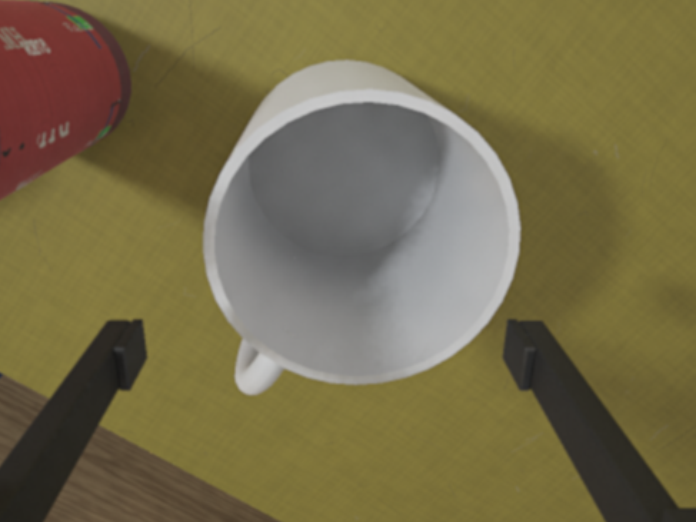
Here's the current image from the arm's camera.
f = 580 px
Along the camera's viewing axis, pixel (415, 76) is 242 mm out.
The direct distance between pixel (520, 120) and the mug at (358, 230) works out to 86 mm.
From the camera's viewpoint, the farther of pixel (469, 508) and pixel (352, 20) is pixel (469, 508).
